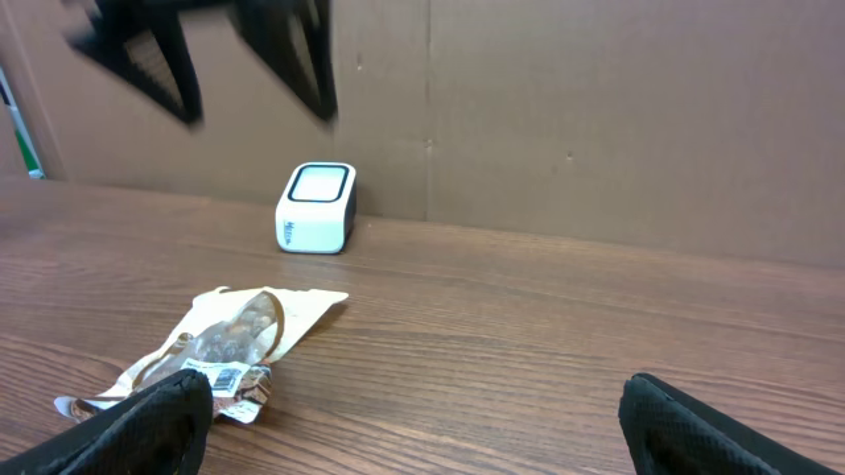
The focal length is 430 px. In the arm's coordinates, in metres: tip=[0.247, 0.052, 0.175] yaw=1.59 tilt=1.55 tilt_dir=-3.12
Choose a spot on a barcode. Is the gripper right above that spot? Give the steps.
Barcode: at (225, 384)
Spot straight below the gripper: below the picture
Offset right in the picture ~ -0.136 m
Offset up in the picture ~ 0.154 m
Picture right, in the arm's axes = (cos(yaw), sin(yaw)) = (cos(1.59), sin(1.59)) = (-0.019, 1.000)
Picture up, in the arm's axes = (-sin(yaw), cos(yaw)) = (-1.000, -0.019)
Move = offset right * picture right + offset up * picture up = -0.136 * (-0.019, 1.000) + 0.154 * (-1.000, -0.019) = (-0.151, -0.139) m
Target = tip + move = (0.247, 0.052) + (-0.151, -0.139) = (0.096, -0.087) m
Distance to move = sqrt((-0.151)**2 + (-0.139)**2) = 0.205 m
Lined up (within 0.02 m)? 0.205 >= 0.02, so no
